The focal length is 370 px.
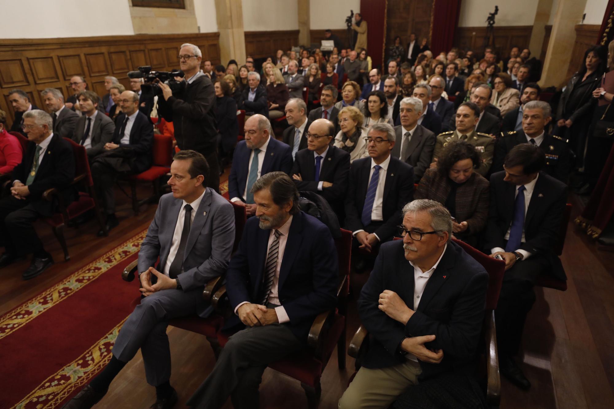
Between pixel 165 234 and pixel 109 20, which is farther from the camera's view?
pixel 109 20

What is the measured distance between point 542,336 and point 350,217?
5.20 feet

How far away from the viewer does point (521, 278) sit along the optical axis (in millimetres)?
2289

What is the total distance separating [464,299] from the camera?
66.2 inches

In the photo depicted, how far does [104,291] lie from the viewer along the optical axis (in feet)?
10.5

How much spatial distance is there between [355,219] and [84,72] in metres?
6.36

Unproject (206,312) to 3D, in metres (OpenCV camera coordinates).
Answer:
(-0.61, 0.65, 2.21)

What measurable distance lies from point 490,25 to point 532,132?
32.8ft

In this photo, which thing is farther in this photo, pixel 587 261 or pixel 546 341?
pixel 587 261

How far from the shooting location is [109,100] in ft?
20.0

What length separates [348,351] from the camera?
169cm

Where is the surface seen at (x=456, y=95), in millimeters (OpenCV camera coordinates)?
(2607, -1900, 6410)

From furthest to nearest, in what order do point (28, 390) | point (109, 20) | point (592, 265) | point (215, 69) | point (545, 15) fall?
point (545, 15) > point (215, 69) > point (109, 20) > point (592, 265) > point (28, 390)

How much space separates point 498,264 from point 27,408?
2.83m

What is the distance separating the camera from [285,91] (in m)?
7.38

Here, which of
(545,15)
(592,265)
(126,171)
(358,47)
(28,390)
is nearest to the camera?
(28,390)

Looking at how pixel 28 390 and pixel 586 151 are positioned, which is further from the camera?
pixel 586 151

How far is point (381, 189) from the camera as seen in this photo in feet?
9.68

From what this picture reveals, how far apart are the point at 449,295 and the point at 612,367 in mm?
1560

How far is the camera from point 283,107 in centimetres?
741

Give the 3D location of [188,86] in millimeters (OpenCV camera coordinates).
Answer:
(-1131, -1127, 3516)

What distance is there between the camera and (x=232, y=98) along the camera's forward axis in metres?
5.78

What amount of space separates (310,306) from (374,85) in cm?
587
